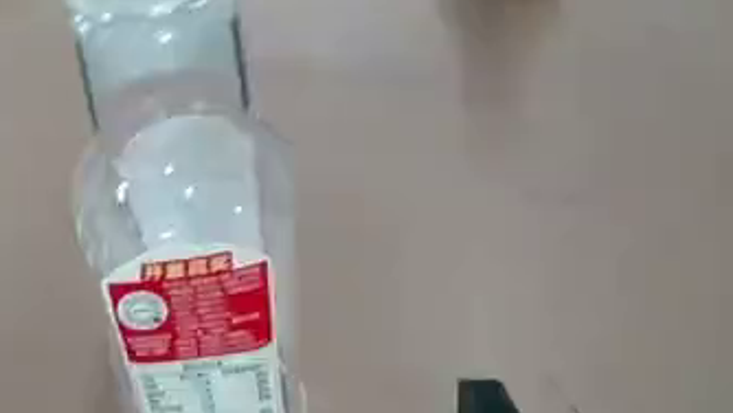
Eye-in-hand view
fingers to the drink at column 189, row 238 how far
63 mm

